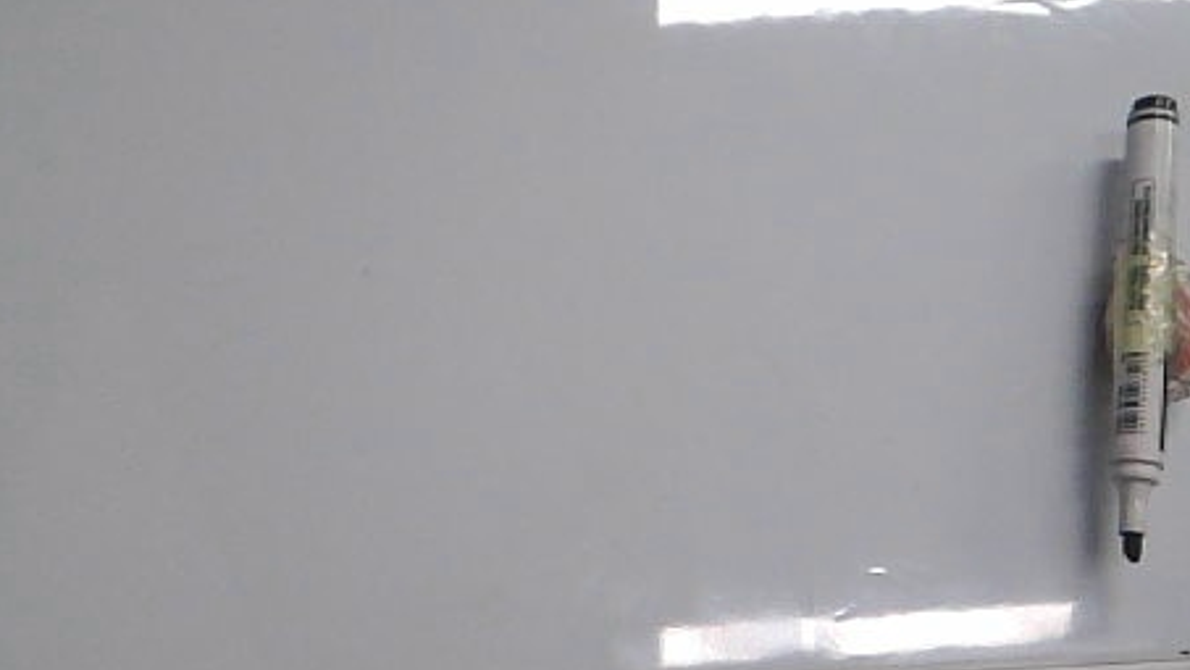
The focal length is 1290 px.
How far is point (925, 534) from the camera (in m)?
0.36
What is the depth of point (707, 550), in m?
0.35
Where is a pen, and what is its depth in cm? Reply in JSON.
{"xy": [1141, 292], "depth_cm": 35.8}
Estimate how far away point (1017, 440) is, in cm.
36.9
